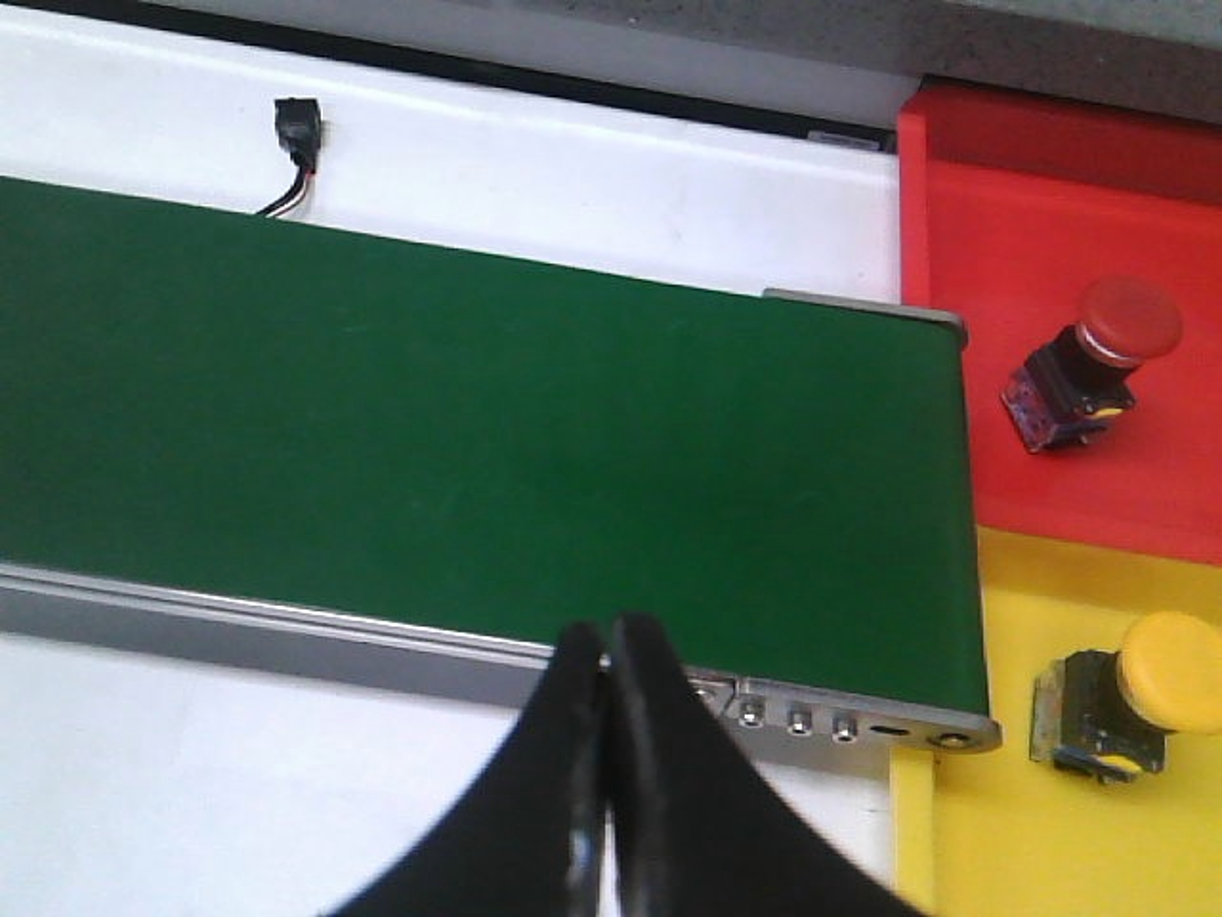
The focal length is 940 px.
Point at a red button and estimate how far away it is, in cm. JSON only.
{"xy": [1131, 316], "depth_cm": 35.7}
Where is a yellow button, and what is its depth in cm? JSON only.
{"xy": [1169, 650], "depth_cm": 28.7}
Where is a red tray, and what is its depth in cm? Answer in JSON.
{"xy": [1033, 199], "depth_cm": 49.5}
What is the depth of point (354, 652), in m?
0.300
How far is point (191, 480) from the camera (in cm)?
30.0
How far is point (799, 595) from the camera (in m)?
0.297
